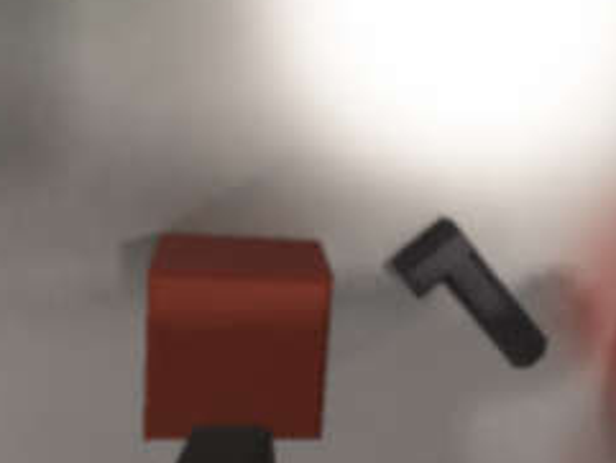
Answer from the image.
am i right that the surface at <157, 310> is further from camera than the hex key at <474, 292>
Yes or no?
=> No.
am i right that the surface at <346, 244> is further from camera than the cube at <236, 336>
Yes or no?
=> Yes.
What's the depth of the surface at <256, 246> in this frame (meters)? A rough figure will do.
=> Roughly 0.19 meters.
Say whether the surface at <305, 313> is located less than 0.2 meters from the camera that shot this. Yes or no?
=> Yes.
